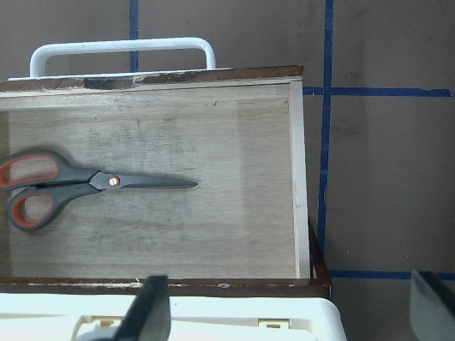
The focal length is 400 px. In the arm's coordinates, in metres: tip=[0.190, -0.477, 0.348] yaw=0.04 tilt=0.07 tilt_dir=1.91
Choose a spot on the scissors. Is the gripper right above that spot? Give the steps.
Scissors: pixel (55, 182)
Going straight down, the gripper lands at: (277, 187)
Error right in the image ≈ -0.214 m
Error up in the image ≈ 0.010 m
Image right, in the arm's axes = (cos(yaw), sin(yaw)) = (cos(0.04), sin(0.04)) = (0.999, 0.040)
Image up, in the arm's axes = (-sin(yaw), cos(yaw)) = (-0.040, 0.999)
Move = error right · image right + error up · image up = -0.214 · (0.999, 0.040) + 0.010 · (-0.040, 0.999) = (-0.214, 0.001) m
Goal = tip + move = (0.190, -0.477) + (-0.214, 0.001) = (-0.024, -0.476) m
Length of the move = √((-0.214)² + 0.001²) = 0.214 m
Lined up (within 0.02 m)? 0.214 ≥ 0.02, so no
